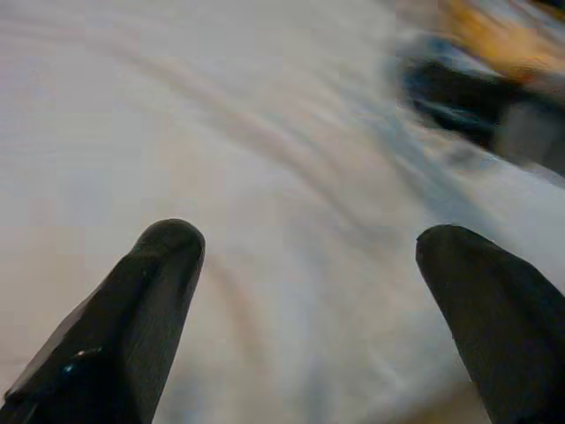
Tell me the distance from the viewpoint to pixel (x=390, y=191).
(A) 331 millimeters
(B) 194 millimeters
Answer: A
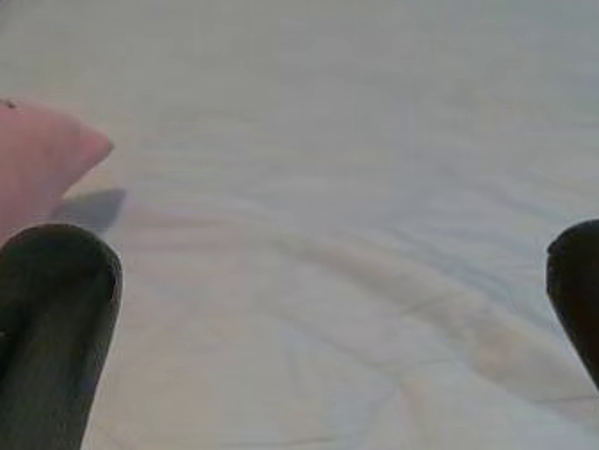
Tell me the distance from the viewpoint to pixel (x=303, y=315).
(A) 193 millimeters
(B) 95 millimeters
(C) 795 millimeters
(D) 392 millimeters
Answer: D
